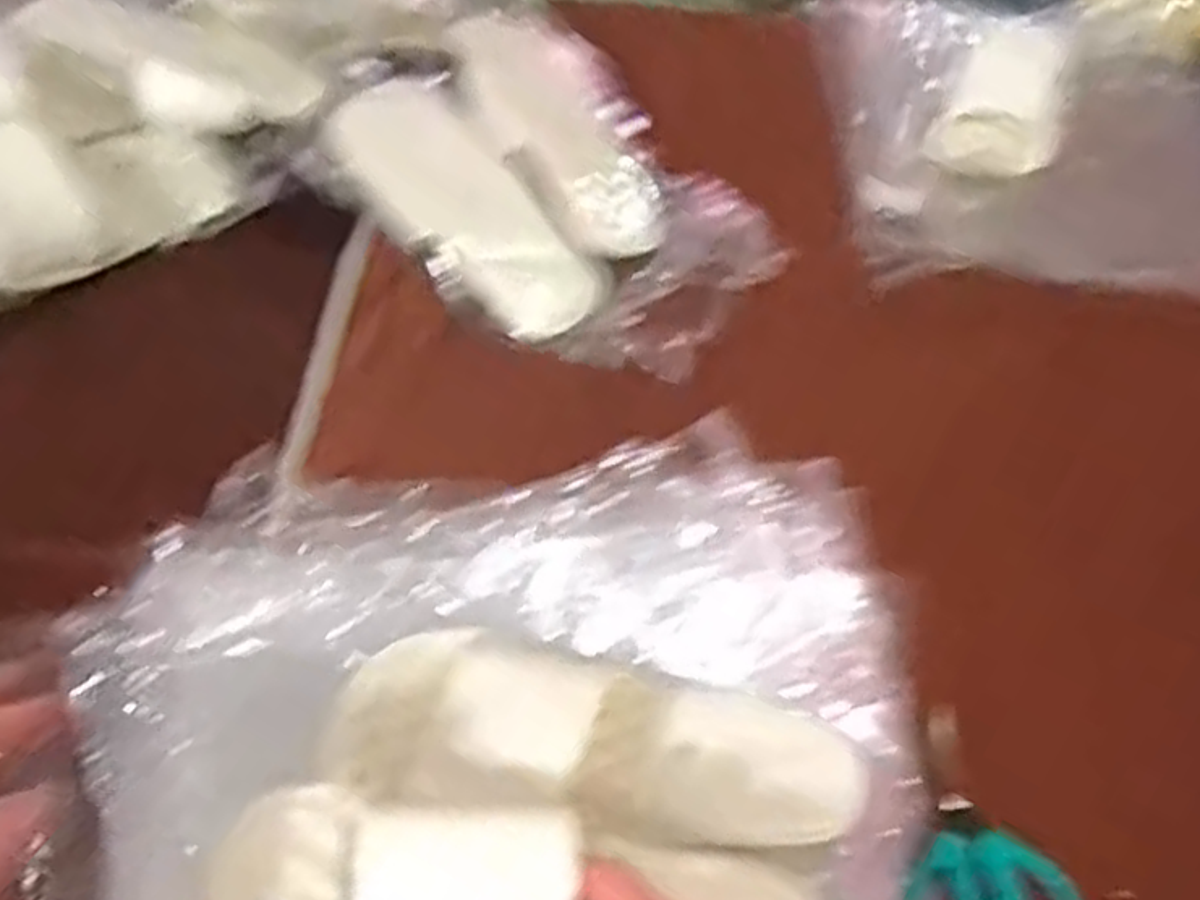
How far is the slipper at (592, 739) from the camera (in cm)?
57.1
